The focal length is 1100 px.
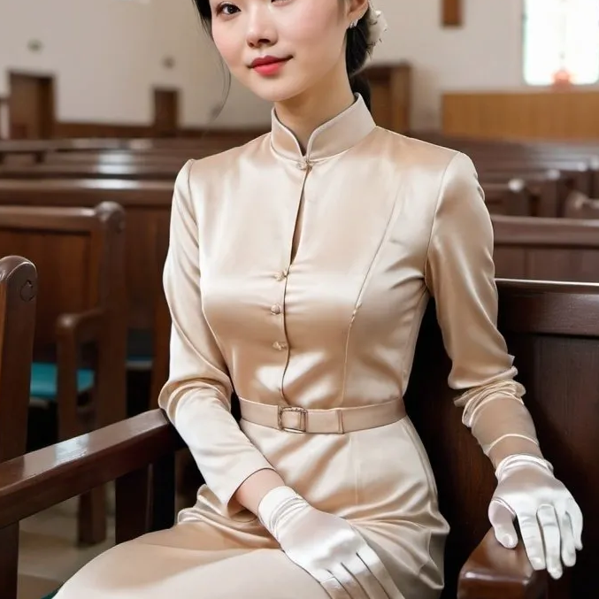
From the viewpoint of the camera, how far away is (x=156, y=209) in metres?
3.07

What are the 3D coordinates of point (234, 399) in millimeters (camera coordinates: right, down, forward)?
(-90, 139, 1538)

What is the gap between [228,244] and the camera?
1.43 metres

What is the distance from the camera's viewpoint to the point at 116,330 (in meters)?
2.56

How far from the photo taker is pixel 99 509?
282 centimetres

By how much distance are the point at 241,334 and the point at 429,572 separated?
1.23 feet

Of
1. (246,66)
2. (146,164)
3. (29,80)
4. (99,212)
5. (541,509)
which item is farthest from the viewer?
(29,80)

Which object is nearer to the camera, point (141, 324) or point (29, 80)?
point (141, 324)

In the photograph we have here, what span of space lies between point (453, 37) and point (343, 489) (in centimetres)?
1524

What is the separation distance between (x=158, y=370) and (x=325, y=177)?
1.25 metres

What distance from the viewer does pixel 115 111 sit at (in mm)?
13855

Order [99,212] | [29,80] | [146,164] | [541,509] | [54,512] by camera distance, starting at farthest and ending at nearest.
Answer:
[29,80], [146,164], [54,512], [99,212], [541,509]

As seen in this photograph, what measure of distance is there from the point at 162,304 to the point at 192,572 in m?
1.40

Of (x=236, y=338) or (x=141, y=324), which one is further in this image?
(x=141, y=324)

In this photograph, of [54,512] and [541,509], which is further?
[54,512]

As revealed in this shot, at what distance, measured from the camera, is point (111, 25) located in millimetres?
13545

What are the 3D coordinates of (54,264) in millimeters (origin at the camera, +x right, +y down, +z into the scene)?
(-571, -81, 2565)

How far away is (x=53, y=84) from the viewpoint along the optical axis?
12.6 meters

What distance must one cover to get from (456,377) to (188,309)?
36 cm

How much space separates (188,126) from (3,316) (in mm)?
14165

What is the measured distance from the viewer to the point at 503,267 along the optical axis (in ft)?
7.35

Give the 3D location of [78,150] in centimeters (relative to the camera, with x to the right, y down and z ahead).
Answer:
(-174, -117, 862)

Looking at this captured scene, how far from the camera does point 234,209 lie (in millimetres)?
1446
